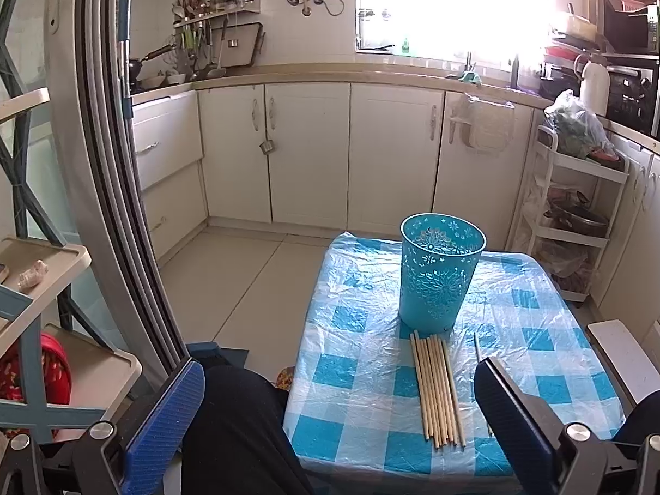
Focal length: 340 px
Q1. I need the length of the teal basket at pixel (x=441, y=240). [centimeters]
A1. 19.2 cm

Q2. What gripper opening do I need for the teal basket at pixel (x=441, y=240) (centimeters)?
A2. 10.7 cm

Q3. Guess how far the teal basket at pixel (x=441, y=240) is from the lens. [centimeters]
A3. 54.2 cm

